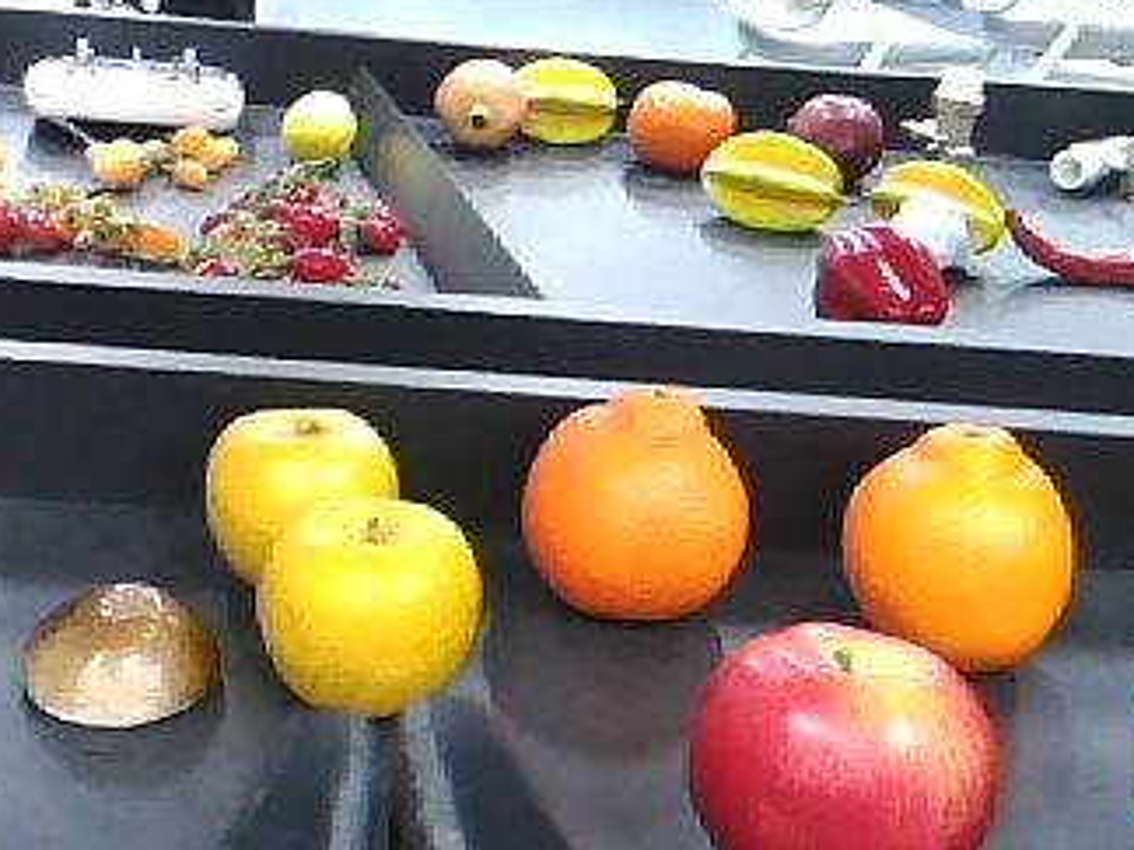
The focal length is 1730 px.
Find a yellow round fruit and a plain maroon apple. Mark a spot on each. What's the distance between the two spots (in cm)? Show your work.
Yellow round fruit: pixel (369, 592), depth ≈ 62.2 cm
Plain maroon apple: pixel (841, 743), depth ≈ 53.0 cm
Gap in the image plane ≈ 14.9 cm
Depth gap = 62.2 − 53.0 = 9.2 cm
Distance = √(gap in the image plane² + depth gap²) = √(14.9² + 9.2²) = 17.5 cm
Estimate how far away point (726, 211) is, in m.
1.334
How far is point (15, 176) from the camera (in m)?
1.282
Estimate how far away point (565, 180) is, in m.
1.426
